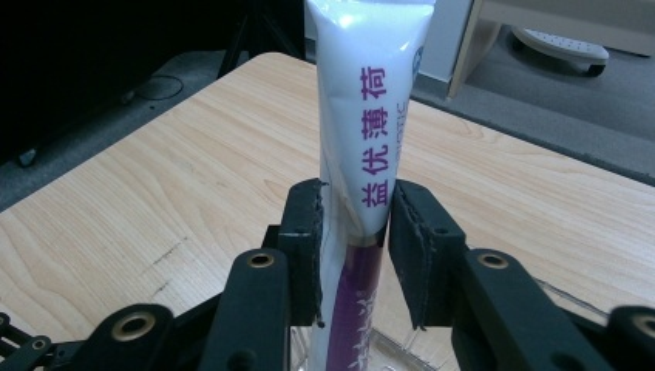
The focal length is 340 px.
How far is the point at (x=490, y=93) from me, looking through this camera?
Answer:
Roughly 138.8 cm from the viewpoint.
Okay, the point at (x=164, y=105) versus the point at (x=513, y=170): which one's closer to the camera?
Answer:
The point at (x=513, y=170) is nearer.
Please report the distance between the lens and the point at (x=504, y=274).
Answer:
It's 6.6 cm away.
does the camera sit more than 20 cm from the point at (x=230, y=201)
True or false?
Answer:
true
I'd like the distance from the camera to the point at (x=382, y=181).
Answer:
That's 9.1 cm.
